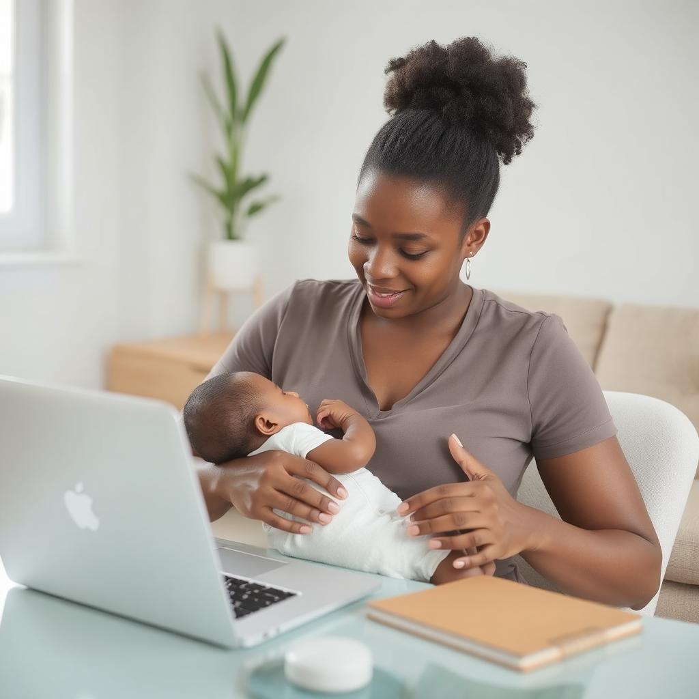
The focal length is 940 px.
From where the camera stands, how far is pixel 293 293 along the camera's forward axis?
1.60m

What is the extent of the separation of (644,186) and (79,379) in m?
2.24

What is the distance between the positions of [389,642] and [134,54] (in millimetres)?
3335

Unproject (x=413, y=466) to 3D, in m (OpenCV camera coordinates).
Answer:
(0.09, 0.17, 1.35)

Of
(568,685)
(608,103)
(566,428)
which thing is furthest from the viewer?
(608,103)

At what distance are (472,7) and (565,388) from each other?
102 inches

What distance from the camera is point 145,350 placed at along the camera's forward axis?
12.0 ft

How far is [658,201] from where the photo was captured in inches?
130

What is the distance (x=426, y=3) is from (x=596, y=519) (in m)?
2.81

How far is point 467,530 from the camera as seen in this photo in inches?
45.6

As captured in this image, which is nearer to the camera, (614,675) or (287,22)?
(614,675)

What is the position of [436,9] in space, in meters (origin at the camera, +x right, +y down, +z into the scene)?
(0.33, -1.30, 3.62)

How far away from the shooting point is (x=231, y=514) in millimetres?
2404

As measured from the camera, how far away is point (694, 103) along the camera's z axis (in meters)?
3.20

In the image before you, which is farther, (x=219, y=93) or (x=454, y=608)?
(x=219, y=93)

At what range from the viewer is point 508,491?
136 centimetres

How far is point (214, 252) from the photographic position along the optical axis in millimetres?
3898

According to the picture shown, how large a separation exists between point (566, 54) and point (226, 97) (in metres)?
1.48

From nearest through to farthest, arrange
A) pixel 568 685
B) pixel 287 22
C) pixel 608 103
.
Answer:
1. pixel 568 685
2. pixel 608 103
3. pixel 287 22

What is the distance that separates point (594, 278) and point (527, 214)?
35 cm

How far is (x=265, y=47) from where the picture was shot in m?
4.06

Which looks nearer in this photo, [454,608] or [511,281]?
[454,608]

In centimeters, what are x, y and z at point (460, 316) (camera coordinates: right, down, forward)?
(17, -5, 148)
